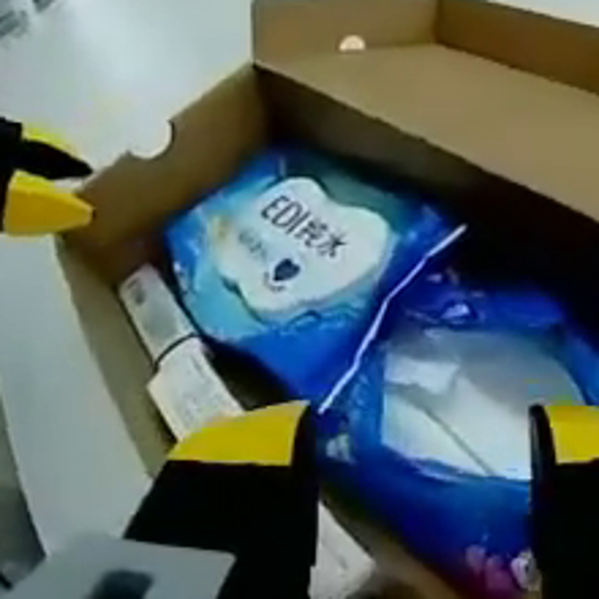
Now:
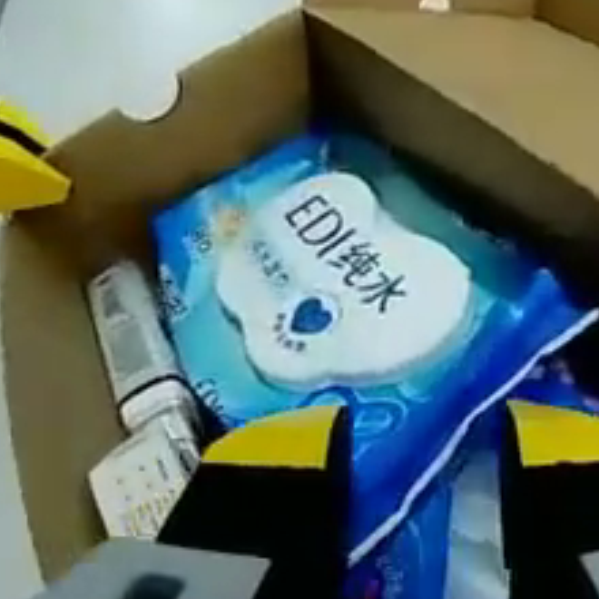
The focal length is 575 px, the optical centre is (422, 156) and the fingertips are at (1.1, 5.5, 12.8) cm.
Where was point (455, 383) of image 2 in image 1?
[380, 287]
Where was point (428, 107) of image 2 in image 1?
[353, 122]
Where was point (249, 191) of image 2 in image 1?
[231, 202]
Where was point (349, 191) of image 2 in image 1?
[304, 189]
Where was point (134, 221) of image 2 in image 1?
[149, 236]
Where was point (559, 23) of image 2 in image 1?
[452, 43]
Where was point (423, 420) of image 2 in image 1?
[364, 314]
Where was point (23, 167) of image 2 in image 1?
[55, 199]
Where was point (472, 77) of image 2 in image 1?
[384, 96]
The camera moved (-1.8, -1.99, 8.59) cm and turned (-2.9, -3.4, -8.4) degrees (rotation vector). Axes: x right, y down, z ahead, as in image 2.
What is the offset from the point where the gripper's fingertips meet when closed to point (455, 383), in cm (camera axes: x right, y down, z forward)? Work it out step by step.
Same point in image 1: (380, 287)
Lens distortion: large, but it has little effect on this depth
Without the rotation = (380, 287) rotated by (2.9, 3.4, 8.4) degrees = (398, 251)
Parallax in y = 251 - 383 = -132 px
Pixels from centre = 251 - 156 = 95 px
Depth = (focal length * move down - pixels from centre * move ahead) / parallax = (575 * (-1.99) - 95 * 8.59) / (-132) = (-1144.25 - 816.05) / (-132) = -1960.3 / (-132) = 14.9 cm
Right of the camera ≈ 0.9 cm
Down from the camera ≈ 6.2 cm
Offset = (right, down, depth) - fingertips = (0.9, 6.2, 14.9) - (1.1, 5.5, 12.8) = (-0.2, 0.7, 2.1) cm
Between the fingers? no
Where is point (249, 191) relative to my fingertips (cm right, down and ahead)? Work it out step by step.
Same point in image 1: (231, 202)
Lens distortion: small
Without the rotation = (231, 202) rotated by (2.9, 3.4, 8.4) degrees = (266, 147)
Parallax in y = 147 - 191 = -44 px
Pixels from centre = 147 - 156 = -9 px
Depth = (focal length * move down - pixels from centre * move ahead) / parallax = (575 * (-1.99) - (-9) * 8.59) / (-44) = (-1144.25 - (-77.31)) / (-44) = -1066.94 / (-44) = 24.2 cm
Right of the camera ≈ -7.5 cm
Down from the camera ≈ 1.5 cm
Offset = (right, down, depth) - fingertips = (-7.5, 1.5, 24.2) - (1.1, 5.5, 12.8) = (-8.6, -4.0, 11.4) cm
Between the fingers? no
